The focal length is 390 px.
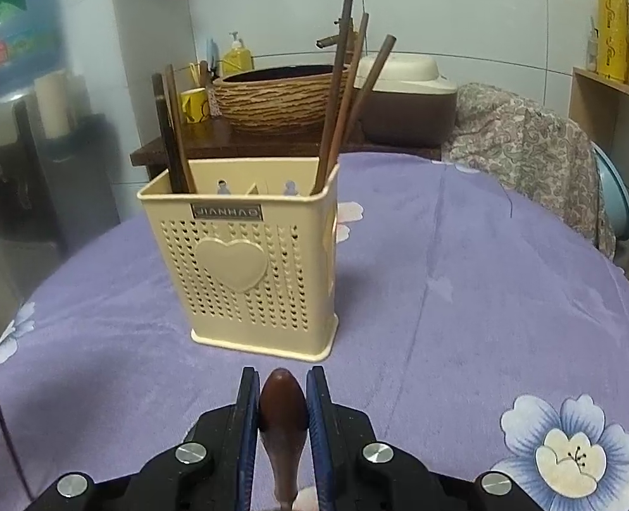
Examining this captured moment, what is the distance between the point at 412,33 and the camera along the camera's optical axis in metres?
1.043

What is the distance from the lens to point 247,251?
270 mm

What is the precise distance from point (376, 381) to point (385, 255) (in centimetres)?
17.8

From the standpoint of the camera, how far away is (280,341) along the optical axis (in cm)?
32.2

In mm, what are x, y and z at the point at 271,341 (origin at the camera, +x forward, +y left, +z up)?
(326, 36, -74)

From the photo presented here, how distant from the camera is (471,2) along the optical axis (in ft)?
3.079

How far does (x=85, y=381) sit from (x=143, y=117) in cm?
90.2

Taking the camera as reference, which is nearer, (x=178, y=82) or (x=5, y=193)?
(x=5, y=193)

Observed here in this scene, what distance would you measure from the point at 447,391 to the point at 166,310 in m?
0.286

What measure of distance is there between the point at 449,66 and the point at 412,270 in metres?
0.954

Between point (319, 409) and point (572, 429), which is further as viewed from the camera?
point (572, 429)

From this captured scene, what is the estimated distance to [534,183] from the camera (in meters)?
0.755

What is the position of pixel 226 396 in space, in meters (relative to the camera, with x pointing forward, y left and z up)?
(0.296, 0.071, -0.114)

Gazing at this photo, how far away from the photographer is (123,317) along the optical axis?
1.247 ft

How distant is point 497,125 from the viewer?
0.737 metres

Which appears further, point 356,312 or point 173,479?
point 356,312

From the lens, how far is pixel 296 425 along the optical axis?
0.102 m

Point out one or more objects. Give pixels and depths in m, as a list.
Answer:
- holder (256, 258): 0.273 m
- dark wooden spoon (281, 404): 0.102 m
